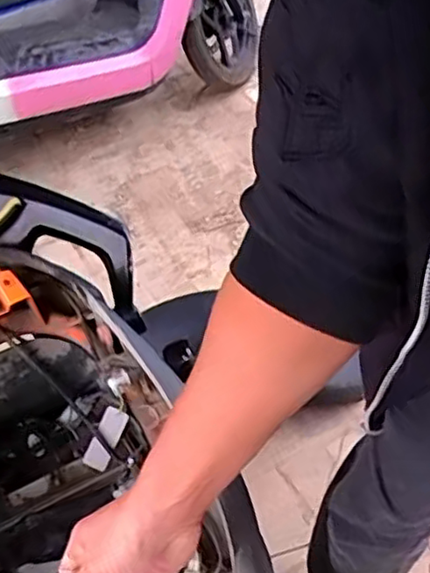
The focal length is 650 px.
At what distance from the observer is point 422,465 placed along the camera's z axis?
0.624m

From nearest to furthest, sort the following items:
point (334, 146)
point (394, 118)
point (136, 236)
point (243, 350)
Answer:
point (394, 118)
point (334, 146)
point (243, 350)
point (136, 236)

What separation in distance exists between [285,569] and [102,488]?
24.67 inches

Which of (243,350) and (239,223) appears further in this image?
(239,223)

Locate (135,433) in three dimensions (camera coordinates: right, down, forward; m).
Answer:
(-0.086, 0.159, 0.689)

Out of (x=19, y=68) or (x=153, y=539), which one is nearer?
(x=153, y=539)

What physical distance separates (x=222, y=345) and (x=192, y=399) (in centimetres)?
4.5

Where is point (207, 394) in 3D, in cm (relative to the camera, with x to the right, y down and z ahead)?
(-0.5, 6.8, 40.1)

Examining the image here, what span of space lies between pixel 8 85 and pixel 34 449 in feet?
4.798

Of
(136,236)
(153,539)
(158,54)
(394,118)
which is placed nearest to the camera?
(394,118)

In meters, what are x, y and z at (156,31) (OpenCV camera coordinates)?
(-0.173, -0.742, 2.033)

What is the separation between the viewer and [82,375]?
67.2 cm

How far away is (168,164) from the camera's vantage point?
212.5 cm

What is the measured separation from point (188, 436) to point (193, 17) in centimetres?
193.3

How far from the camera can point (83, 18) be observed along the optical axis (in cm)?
225.8

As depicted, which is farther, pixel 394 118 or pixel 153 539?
pixel 153 539

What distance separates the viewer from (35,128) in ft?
6.793

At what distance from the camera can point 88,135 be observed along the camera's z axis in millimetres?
2228

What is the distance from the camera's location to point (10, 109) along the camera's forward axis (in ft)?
6.389

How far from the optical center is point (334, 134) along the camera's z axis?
0.945 feet

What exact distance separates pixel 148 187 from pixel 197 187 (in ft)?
0.487

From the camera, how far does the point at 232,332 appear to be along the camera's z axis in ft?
1.274

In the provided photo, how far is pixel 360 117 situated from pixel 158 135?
2.035 metres
